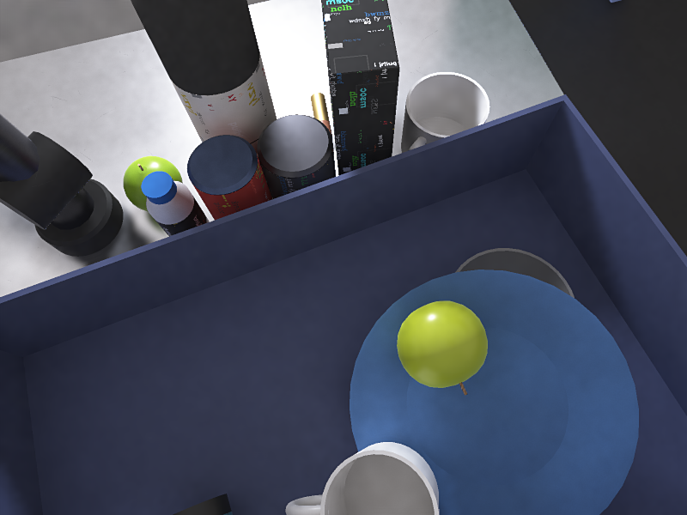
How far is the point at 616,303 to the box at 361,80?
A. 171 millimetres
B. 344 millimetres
B. 344 millimetres
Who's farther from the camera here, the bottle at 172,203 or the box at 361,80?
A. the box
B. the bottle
B. the bottle
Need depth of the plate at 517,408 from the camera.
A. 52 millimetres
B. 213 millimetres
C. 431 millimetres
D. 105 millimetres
C. 431 millimetres
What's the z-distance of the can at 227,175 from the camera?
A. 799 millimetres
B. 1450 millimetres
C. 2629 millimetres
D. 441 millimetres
D. 441 millimetres
